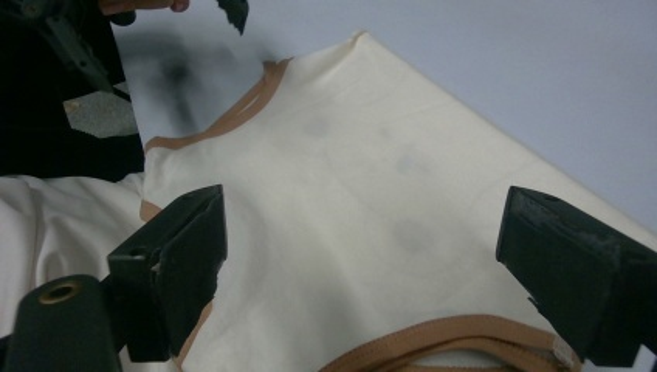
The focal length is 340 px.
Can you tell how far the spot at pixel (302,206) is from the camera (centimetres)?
About 21.4 centimetres
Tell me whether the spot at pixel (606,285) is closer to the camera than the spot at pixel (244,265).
Yes
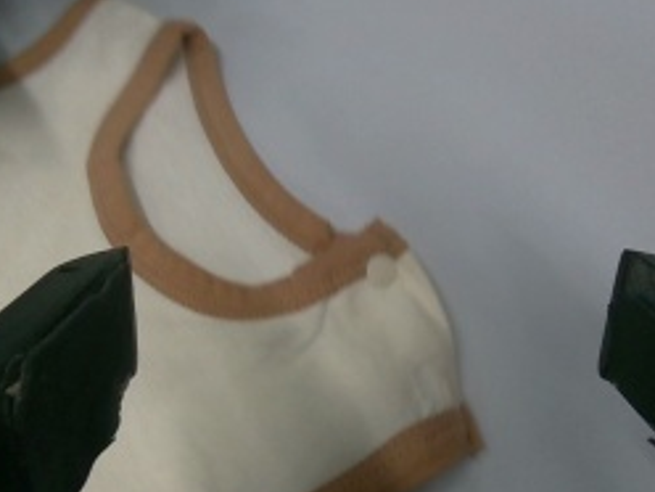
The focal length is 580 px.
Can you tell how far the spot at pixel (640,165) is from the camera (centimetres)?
About 18.6 centimetres
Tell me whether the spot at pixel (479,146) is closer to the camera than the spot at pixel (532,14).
Yes
